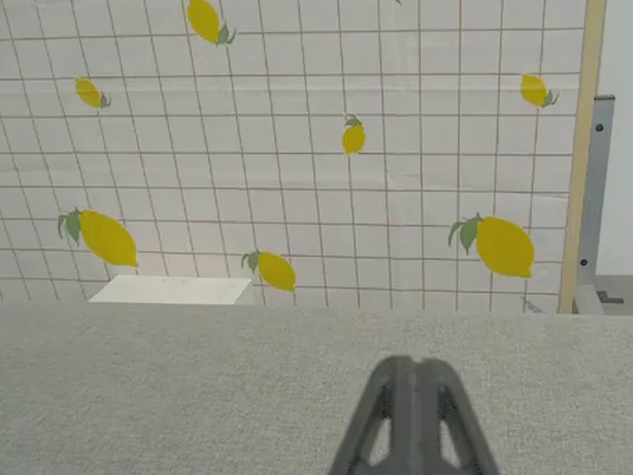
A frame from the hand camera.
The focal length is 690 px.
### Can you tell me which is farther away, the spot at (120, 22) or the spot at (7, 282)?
The spot at (7, 282).

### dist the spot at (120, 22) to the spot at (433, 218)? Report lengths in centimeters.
47.8 centimeters.

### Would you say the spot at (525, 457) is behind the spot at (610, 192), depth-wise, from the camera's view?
No.

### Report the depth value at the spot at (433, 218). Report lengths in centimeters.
94.1 centimeters.

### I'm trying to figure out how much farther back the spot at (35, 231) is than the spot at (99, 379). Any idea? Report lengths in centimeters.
69.6 centimeters.

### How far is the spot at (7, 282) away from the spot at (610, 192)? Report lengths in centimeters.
96.5 centimeters.

